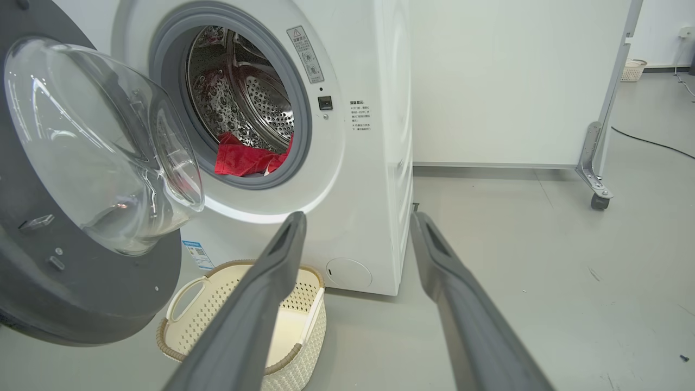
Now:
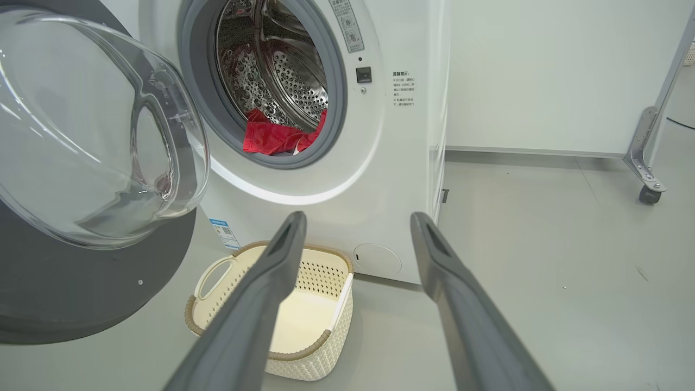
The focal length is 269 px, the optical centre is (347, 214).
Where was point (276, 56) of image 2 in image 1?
[248, 80]
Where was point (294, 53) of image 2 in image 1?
[266, 78]
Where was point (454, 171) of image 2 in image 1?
[423, 185]
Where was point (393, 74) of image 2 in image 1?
[350, 102]
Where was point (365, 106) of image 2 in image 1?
[328, 130]
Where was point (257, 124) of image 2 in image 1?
[229, 147]
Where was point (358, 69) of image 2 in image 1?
[320, 98]
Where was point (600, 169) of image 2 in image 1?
[557, 179]
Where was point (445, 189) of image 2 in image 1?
[415, 202]
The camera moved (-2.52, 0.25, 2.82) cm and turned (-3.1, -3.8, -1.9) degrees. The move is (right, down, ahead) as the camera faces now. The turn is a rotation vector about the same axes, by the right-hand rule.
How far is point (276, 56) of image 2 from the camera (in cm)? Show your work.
Same point in image 1: (248, 80)
Lens distortion: small
Without the rotation = (248, 80) rotated by (3.1, 3.8, 1.9) degrees = (270, 61)
Parallax in x = 270 - 276 = -6 px, too small to triangulate
Depth ≈ 75.5 cm
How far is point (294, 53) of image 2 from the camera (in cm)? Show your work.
Same point in image 1: (266, 78)
Lens distortion: small
Without the rotation = (266, 78) rotated by (3.1, 3.8, 1.9) degrees = (288, 59)
Parallax in x = 288 - 294 = -6 px, too small to triangulate
Depth ≈ 75.1 cm
